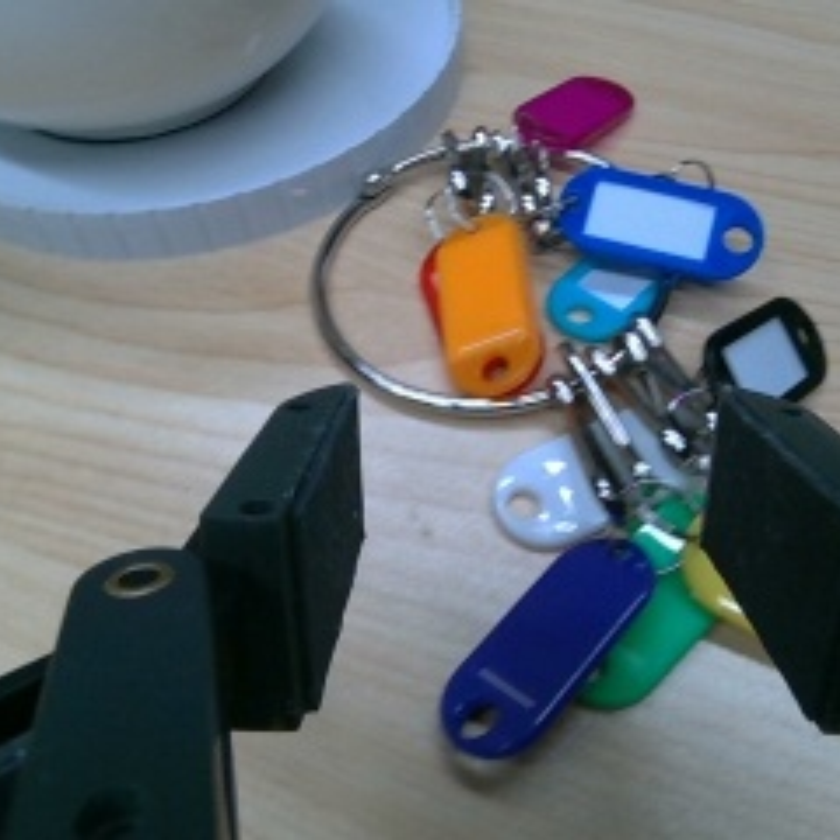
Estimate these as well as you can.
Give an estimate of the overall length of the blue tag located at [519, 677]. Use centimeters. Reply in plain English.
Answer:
The real-world length of the blue tag located at [519, 677] comes to approximately 4.6 centimeters.
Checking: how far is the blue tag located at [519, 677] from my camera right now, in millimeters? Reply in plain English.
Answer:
Measured from the camera, the blue tag located at [519, 677] is 127 millimeters away.
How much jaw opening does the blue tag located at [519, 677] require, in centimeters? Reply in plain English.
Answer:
A grasp on the blue tag located at [519, 677] requires a jaw opening of about 1.7 centimeters.
